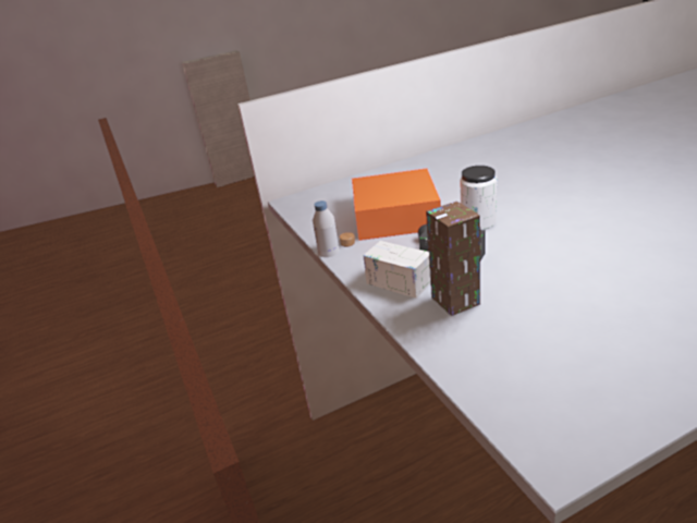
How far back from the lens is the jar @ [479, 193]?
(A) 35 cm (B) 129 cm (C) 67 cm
(B) 129 cm
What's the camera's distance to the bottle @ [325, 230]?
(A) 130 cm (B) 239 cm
(A) 130 cm
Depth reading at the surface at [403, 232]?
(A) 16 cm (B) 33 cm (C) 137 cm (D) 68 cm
(C) 137 cm
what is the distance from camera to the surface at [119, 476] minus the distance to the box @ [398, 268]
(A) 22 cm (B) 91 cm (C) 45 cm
(B) 91 cm
